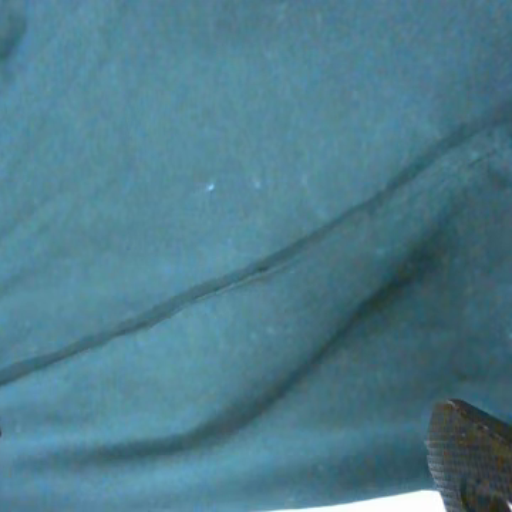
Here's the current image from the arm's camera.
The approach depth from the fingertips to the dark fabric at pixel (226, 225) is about 147mm.
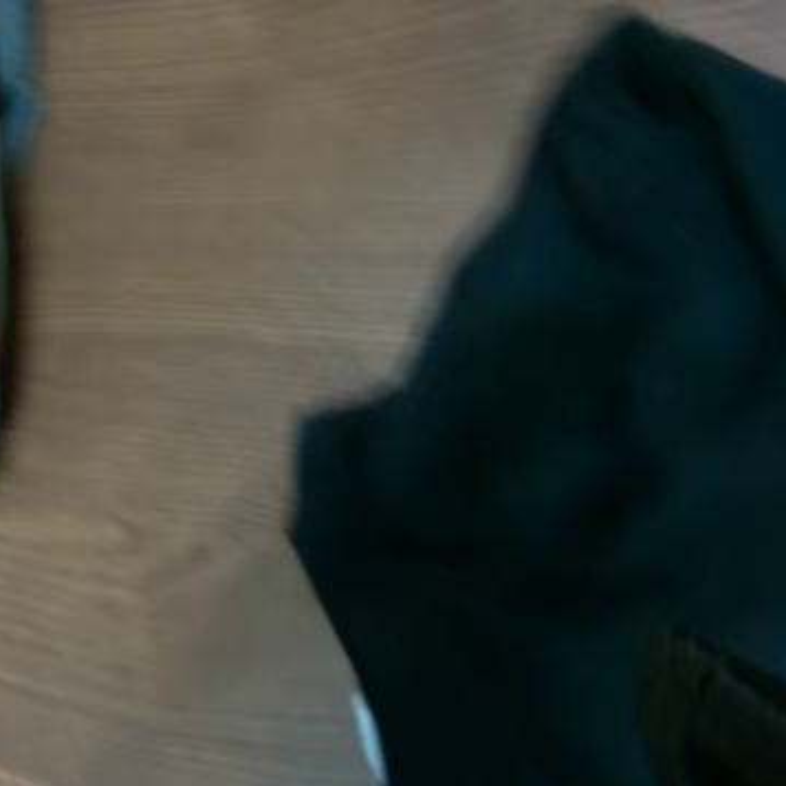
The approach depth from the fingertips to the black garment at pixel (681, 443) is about 149mm.
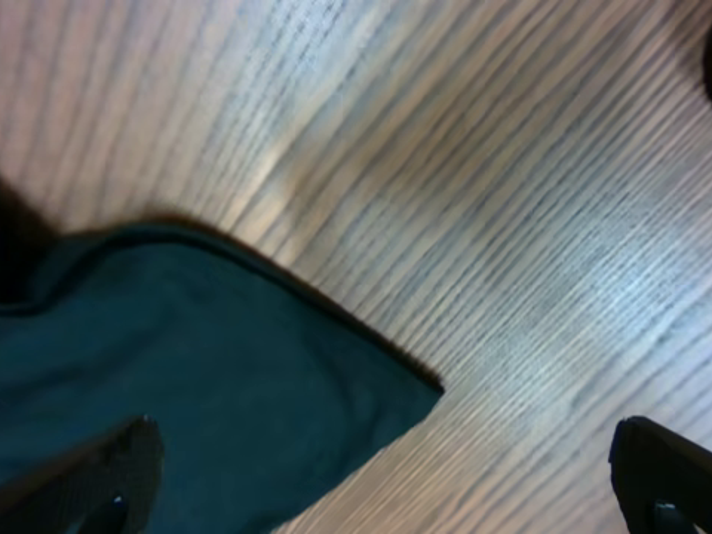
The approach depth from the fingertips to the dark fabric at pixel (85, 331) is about 110mm.
